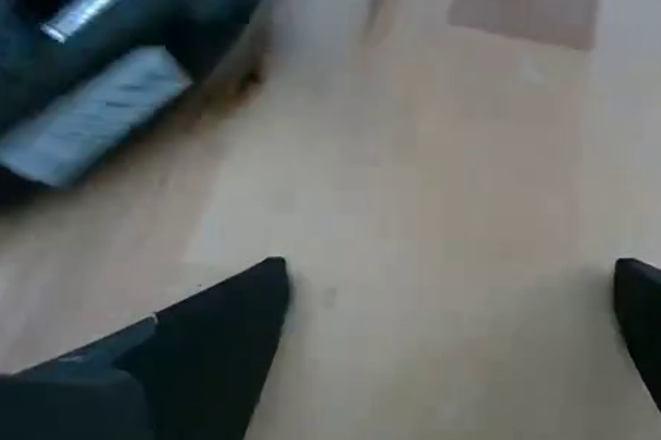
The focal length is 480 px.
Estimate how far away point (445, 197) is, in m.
0.122
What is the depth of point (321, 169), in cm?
12.6
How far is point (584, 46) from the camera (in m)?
0.140
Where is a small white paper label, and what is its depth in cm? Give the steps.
Location: (58, 142)
Opposite edges: (15, 174), (177, 64)
Size in the image = √((177 - 15)² + (174 - 64)²) = 196 px
Physical size ≈ 4.4 cm
Depth = focal length × physical size / size in the image = 480 × 4.4 / 196 = 10.8 cm
